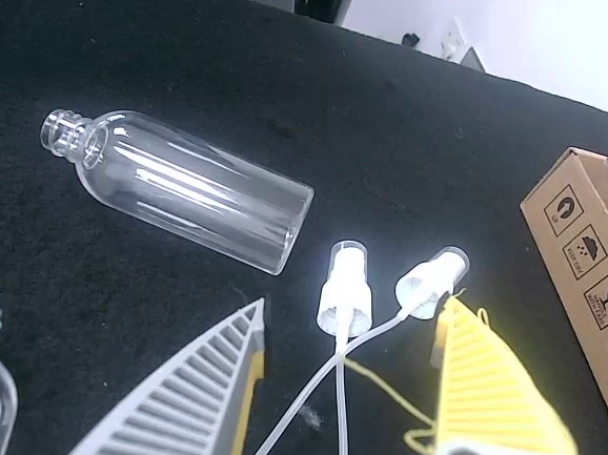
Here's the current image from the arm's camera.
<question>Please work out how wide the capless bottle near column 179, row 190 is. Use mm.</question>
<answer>Roughly 45 mm.</answer>
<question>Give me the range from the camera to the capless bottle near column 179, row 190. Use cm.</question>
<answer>Roughly 20.6 cm.</answer>
